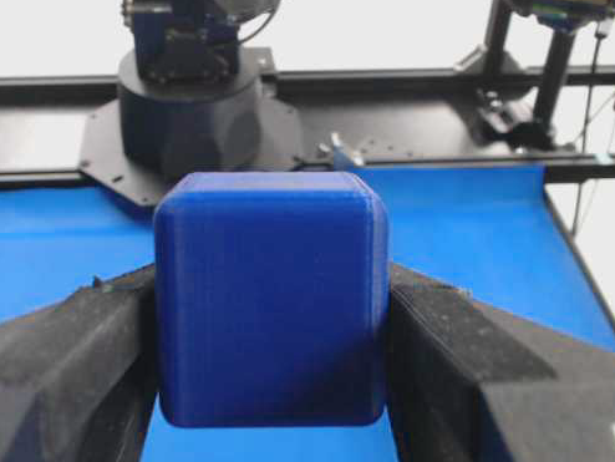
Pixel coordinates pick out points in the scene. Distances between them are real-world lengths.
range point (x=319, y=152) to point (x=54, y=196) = 24 centimetres
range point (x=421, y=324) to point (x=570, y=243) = 59 centimetres
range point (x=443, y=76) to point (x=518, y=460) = 81 centimetres
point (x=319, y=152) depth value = 74 centimetres
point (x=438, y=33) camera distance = 98 centimetres
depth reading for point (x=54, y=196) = 67 centimetres
